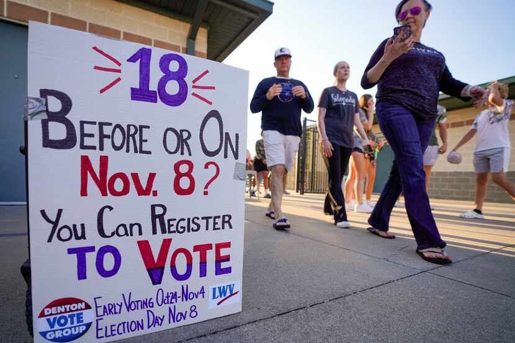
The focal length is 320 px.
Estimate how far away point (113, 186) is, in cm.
119.8
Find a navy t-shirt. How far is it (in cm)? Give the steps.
Pixel: (414, 80)
Opposite edges: (365, 71), (469, 97)
Apparent span = √((469 − 365)² + (97 − 71)²) = 107 px
True span ≈ 75.2 cm
Depth = focal length × true span / apparent span = 320 × 75.2 / 107 = 224.9 cm
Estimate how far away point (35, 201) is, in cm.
109.9
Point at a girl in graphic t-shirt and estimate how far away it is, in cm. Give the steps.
Pixel: (338, 138)
Opposite edges: (335, 224), (342, 61)
Apparent span = √((342 − 335)² + (224 − 61)²) = 163 px
True span ≈ 162.0 cm
Depth = focal length × true span / apparent span = 320 × 162.0 / 163 = 318.0 cm
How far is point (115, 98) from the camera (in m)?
1.21
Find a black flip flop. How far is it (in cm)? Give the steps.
Pixel: (432, 259)
Opposite edges: (416, 252), (452, 261)
Apparent span = √((452 − 416)² + (261 − 252)²) = 37 px
True span ≈ 22.6 cm
Depth = focal length × true span / apparent span = 320 × 22.6 / 37 = 195.5 cm
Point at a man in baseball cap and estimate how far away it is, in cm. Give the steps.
Pixel: (281, 126)
Opposite edges: (277, 228), (283, 47)
Apparent span = √((283 − 277)² + (228 − 47)²) = 181 px
True span ≈ 166.3 cm
Depth = focal length × true span / apparent span = 320 × 166.3 / 181 = 294.0 cm
